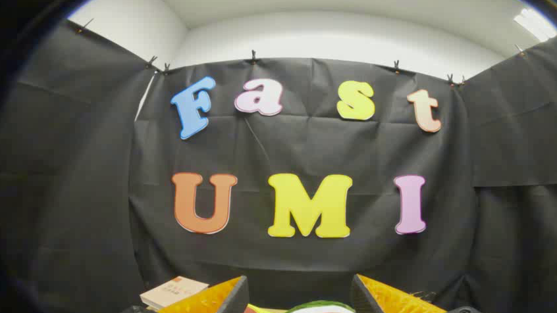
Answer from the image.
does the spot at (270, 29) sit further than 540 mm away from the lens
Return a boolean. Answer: True
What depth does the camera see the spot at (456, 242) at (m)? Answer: 0.671 m
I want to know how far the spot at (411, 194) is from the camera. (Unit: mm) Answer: 796 mm
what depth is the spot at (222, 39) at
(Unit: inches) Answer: 49.9 in
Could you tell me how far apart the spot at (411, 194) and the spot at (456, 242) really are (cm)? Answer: 40.4 cm
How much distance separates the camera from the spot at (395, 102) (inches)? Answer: 36.9 in
